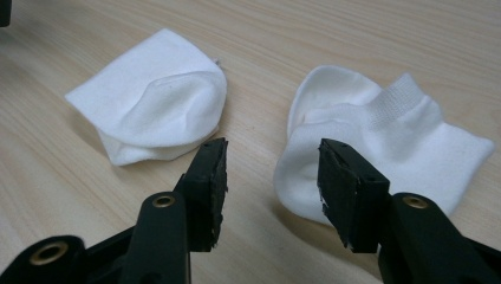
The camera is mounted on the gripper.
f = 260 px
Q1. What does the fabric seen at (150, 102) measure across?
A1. approx. 3.3 inches

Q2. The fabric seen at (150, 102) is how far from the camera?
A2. approx. 5.8 inches

